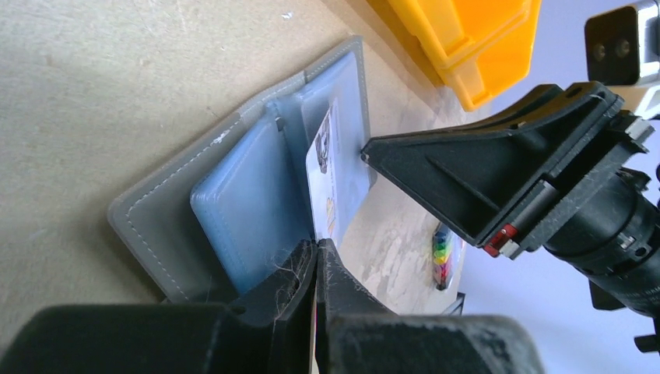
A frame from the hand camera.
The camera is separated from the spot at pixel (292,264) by 4.2 inches.
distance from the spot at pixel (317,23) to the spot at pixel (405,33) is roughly 4.5 inches
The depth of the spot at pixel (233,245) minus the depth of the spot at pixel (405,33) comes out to -5.9 inches.
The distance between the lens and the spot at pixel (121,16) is 3.7 inches.
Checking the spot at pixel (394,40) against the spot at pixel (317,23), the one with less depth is the spot at pixel (317,23).
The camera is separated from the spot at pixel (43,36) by 3.2 inches.
